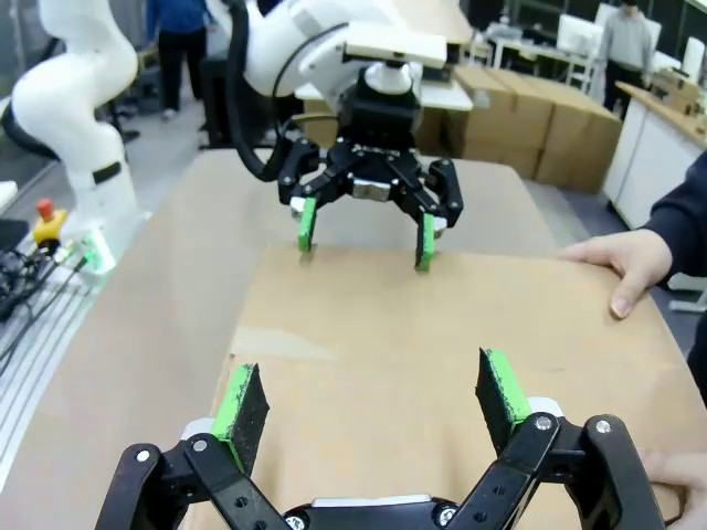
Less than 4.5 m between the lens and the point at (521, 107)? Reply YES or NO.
YES
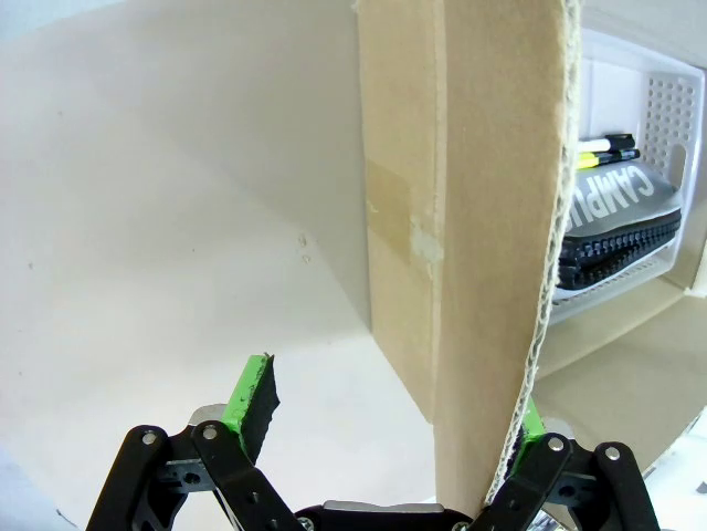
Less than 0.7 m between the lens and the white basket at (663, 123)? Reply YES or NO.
YES
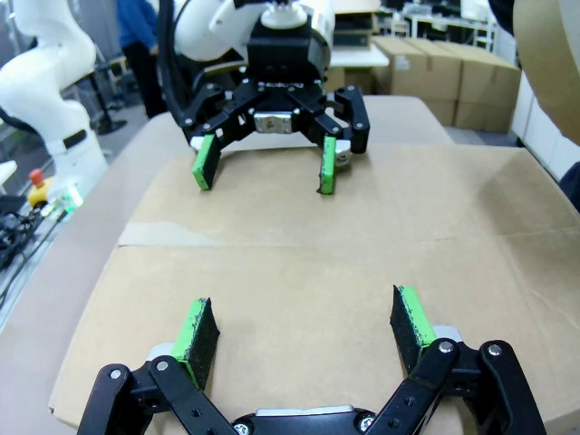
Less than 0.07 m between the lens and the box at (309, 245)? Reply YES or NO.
NO
